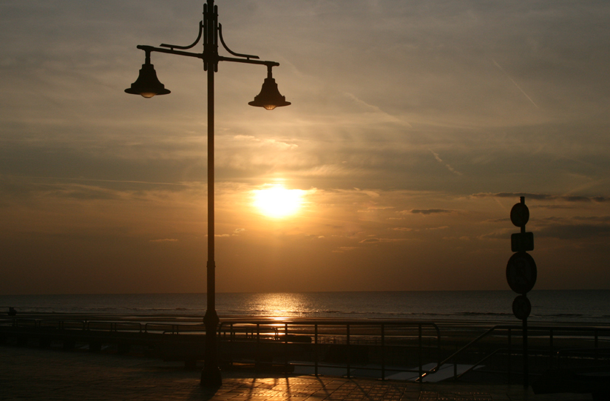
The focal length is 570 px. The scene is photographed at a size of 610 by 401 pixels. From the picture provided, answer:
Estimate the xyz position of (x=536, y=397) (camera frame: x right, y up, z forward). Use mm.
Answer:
(3663, -3119, 9010)

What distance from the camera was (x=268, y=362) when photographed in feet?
43.7

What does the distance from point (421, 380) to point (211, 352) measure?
404 cm

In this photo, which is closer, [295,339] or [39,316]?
[295,339]

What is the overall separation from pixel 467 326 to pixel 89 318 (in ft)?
149

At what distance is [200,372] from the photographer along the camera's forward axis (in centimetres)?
1259

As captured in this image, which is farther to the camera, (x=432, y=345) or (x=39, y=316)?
(x=39, y=316)

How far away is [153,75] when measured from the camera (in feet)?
34.2

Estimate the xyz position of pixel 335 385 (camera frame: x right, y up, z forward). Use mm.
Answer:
(548, -3331, 10344)

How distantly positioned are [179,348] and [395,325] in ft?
17.1

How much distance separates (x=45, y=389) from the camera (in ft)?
32.6

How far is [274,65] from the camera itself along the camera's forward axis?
11532 mm

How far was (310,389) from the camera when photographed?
9798mm

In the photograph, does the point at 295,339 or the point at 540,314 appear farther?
the point at 540,314

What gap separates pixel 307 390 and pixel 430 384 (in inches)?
98.3

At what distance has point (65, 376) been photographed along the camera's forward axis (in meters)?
11.8

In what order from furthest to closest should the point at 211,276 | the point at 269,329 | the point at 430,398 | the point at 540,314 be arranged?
1. the point at 540,314
2. the point at 269,329
3. the point at 211,276
4. the point at 430,398

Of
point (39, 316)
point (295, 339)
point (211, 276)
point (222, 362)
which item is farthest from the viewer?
point (39, 316)

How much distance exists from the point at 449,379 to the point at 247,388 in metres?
5.75

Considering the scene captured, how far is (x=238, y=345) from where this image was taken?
13412 millimetres

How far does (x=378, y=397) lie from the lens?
9014 mm

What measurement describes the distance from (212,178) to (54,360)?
832cm

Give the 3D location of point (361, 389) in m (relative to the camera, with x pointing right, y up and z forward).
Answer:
(0.96, -3.24, 9.81)
